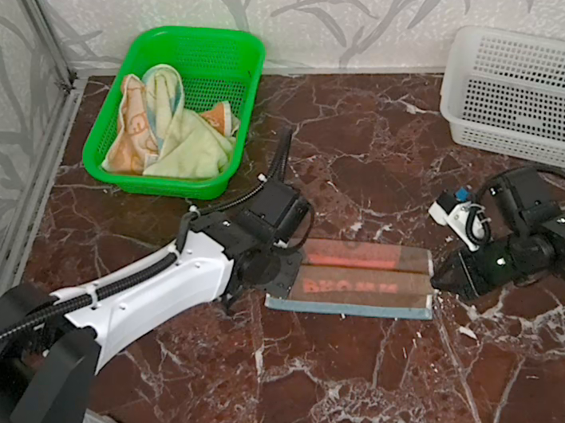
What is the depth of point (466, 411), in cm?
82.0
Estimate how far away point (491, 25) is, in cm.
120.2
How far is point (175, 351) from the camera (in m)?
0.87
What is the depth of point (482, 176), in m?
1.08
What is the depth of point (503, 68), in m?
1.21
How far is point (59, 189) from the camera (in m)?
1.06
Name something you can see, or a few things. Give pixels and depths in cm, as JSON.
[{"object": "yellow green towel", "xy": [189, 145], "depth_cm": 103.8}, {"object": "peach patterned towel", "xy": [134, 146], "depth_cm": 103.4}, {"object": "green plastic basket", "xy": [174, 119], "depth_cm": 106.6}]
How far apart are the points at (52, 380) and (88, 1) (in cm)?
87.0
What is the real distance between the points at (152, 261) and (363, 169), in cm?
59.2
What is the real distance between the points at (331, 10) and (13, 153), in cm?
66.0
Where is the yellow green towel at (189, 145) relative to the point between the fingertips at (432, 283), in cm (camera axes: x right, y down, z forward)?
-39.7, -19.7, 17.4
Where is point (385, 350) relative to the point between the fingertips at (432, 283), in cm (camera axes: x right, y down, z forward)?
-6.9, 10.4, 1.2
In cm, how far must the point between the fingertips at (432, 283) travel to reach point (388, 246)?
13.0
